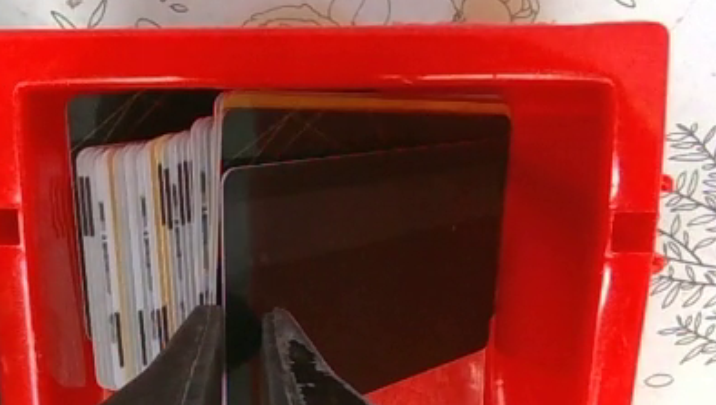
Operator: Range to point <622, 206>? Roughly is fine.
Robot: 6 inches
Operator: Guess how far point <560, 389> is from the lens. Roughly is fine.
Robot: 7 inches
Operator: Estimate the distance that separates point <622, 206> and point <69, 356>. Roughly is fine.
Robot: 4 inches
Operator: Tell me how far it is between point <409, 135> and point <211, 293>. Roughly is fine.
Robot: 2 inches
